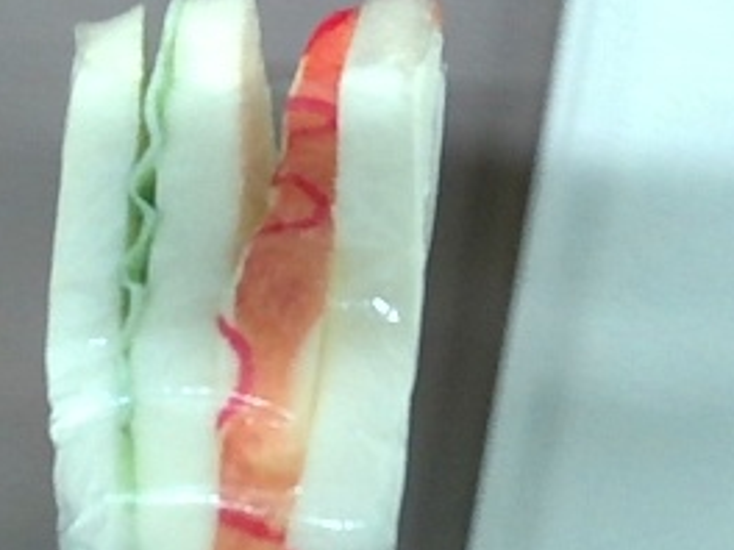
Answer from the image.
The depth at point (221,65) is 0.149 meters.
Along the camera's viewing axis, point (704,540) is 0.281 meters out.
Measured point to point, the sandwich at (246,337) and point (221,65) are 0.039 meters apart.
Of point (677,120) and the sandwich at (246,337), the one in front from the camera's view is the sandwich at (246,337).
